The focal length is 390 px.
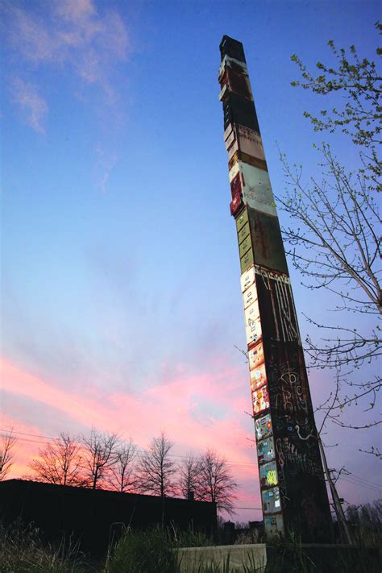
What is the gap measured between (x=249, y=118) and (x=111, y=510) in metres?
20.6

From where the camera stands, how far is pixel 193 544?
554 centimetres

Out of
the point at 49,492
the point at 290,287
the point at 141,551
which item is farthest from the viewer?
the point at 49,492

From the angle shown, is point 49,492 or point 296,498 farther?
point 49,492

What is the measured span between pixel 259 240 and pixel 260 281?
94 centimetres

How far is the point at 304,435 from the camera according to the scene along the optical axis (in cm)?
602

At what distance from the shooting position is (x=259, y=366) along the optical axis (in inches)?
250

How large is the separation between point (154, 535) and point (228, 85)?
10.0 metres

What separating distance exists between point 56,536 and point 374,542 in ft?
63.3

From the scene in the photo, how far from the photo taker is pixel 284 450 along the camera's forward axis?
573 centimetres

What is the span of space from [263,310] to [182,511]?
21307mm

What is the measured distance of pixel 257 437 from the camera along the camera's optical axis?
6.08m

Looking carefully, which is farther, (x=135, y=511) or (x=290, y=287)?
(x=135, y=511)

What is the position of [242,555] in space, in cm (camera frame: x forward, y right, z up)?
(433, 56, -297)

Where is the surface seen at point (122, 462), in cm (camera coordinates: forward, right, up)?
(4272, -741, -1919)

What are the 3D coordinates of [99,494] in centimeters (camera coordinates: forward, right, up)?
(2106, -490, -1115)

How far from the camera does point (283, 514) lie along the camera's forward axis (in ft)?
17.2

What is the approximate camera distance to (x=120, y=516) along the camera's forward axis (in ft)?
69.5

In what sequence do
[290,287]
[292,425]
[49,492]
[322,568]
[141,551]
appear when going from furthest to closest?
[49,492]
[290,287]
[292,425]
[141,551]
[322,568]

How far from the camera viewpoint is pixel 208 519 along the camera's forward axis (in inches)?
957

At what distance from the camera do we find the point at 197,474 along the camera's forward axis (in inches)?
1898

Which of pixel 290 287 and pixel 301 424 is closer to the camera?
pixel 301 424

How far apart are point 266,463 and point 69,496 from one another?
711 inches
